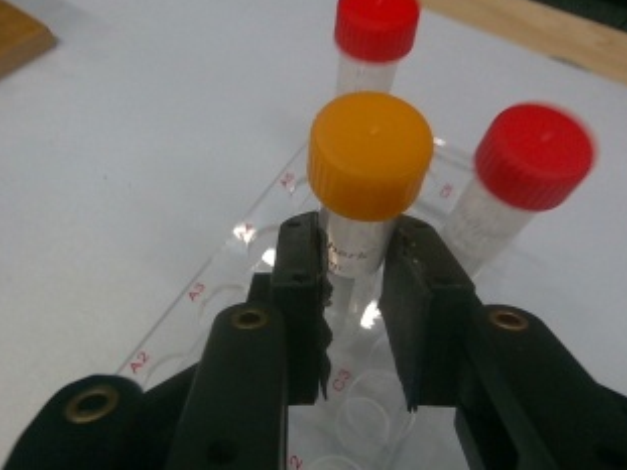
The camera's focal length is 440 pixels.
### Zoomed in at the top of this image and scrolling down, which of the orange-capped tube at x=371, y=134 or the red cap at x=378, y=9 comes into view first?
the red cap

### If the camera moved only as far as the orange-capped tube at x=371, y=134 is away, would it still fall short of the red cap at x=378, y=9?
yes

